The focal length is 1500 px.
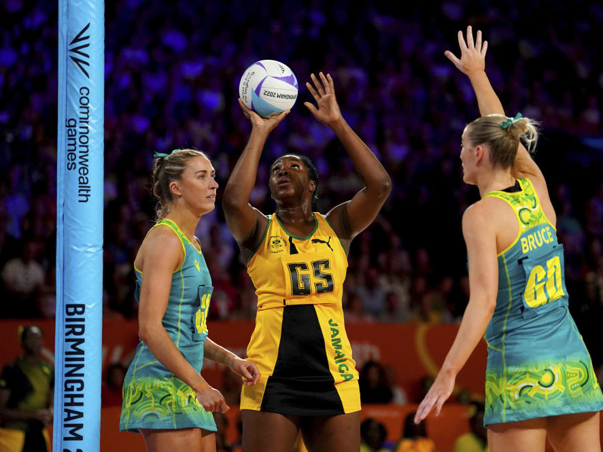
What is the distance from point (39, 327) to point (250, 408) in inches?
242

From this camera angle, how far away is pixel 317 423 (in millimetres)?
7918

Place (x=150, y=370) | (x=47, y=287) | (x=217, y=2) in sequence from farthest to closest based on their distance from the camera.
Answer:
(x=217, y=2) > (x=47, y=287) > (x=150, y=370)

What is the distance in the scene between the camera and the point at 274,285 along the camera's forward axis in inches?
324

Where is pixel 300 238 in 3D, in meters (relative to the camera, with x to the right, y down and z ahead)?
(-0.01, 0.07, 8.50)

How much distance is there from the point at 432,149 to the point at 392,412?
10.00m

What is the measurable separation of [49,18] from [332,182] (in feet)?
18.9

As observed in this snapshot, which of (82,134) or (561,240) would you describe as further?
(561,240)

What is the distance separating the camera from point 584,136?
82.7 feet

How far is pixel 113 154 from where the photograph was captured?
20.5m

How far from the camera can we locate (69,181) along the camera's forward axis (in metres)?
8.06

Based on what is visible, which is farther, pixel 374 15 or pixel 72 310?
pixel 374 15

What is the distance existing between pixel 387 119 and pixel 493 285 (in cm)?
1881

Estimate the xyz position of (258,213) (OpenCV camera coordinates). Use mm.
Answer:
(-245, -74, 8594)

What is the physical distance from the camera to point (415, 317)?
18.3m

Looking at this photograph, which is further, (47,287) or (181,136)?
(181,136)

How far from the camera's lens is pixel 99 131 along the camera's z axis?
8.28 m

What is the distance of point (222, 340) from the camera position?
14.8 meters

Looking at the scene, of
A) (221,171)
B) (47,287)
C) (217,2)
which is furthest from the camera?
(217,2)

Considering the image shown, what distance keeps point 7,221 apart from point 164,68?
277 inches

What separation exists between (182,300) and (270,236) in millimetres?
1359

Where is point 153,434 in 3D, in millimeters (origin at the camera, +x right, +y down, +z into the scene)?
(-681, 959, 6906)

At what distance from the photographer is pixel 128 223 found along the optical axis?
18515 mm
